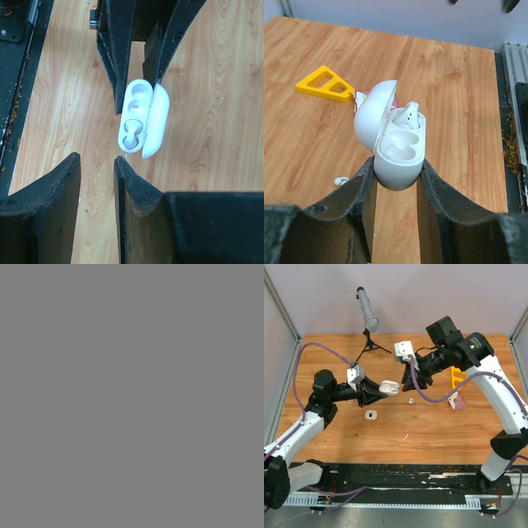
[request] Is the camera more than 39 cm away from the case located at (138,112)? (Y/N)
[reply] N.
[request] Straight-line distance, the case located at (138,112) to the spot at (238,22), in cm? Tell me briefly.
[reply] Close to 47.8 cm.
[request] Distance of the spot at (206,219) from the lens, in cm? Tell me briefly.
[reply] Close to 3.3 cm.
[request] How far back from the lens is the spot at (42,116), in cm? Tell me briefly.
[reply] I'd estimate 45.8 cm.
